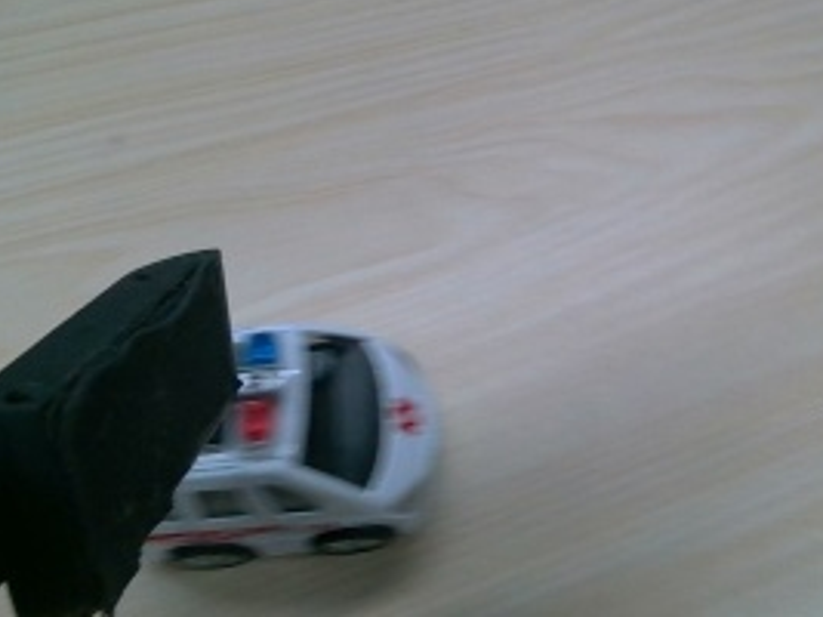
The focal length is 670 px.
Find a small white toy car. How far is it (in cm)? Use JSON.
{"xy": [303, 482], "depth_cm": 11.7}
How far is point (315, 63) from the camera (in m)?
0.231
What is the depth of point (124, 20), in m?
0.245
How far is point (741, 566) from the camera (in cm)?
14.1
